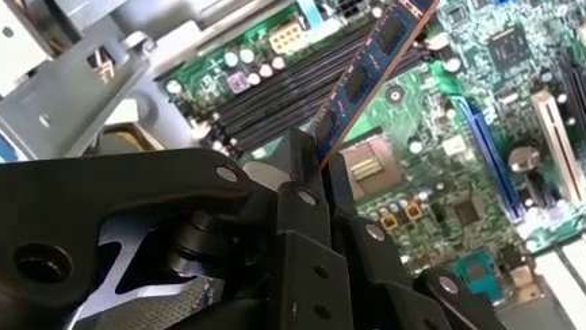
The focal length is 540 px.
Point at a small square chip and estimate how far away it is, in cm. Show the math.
Location: (509, 46)
Edge pixels: (491, 56), (526, 41)
Apparent span = √((526 − 491)² + (56 − 41)²) = 38 px
Real span ≈ 2.2 cm
Depth = focal length × real span ÷ apparent span = 540 × 2.2 ÷ 38 = 31.3 cm
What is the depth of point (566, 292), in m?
0.357
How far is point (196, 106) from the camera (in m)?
0.344
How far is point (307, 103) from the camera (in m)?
0.335
